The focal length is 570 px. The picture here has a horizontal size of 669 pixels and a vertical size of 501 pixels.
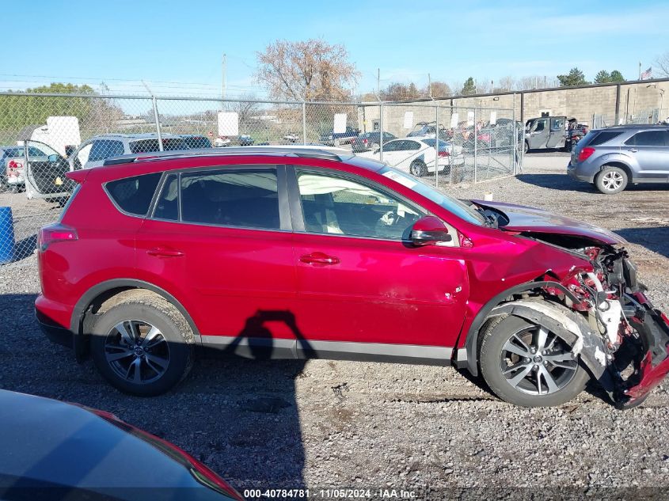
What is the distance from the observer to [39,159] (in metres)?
13.2

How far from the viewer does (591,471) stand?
11.0 feet

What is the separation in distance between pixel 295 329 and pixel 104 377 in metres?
1.55

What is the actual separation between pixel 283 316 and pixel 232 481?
1186 mm

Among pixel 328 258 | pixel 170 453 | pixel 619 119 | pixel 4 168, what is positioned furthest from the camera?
pixel 619 119

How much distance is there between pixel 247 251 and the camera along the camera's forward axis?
13.3ft

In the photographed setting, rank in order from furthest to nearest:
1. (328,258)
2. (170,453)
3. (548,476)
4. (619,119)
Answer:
(619,119) → (328,258) → (548,476) → (170,453)

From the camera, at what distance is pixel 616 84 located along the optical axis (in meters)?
40.9

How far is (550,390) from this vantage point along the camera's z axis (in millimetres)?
3963

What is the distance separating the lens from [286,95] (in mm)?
36875

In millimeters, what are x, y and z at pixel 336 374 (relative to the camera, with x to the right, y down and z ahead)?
(20, 1027, 4719)

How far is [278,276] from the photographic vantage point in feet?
13.2

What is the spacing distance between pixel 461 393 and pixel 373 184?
5.66ft

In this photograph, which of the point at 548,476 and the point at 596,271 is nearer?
the point at 548,476

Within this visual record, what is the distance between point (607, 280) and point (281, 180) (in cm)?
255

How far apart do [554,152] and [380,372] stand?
31.4 m

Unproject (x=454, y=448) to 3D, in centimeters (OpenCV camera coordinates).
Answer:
(76, 126, 362)

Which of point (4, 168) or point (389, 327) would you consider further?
point (4, 168)

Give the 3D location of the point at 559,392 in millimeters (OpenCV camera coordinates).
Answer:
(1553, 979, 3943)

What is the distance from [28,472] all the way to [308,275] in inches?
90.9

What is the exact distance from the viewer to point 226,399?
4.32 m

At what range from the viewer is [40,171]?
12508 mm

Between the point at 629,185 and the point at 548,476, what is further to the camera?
the point at 629,185
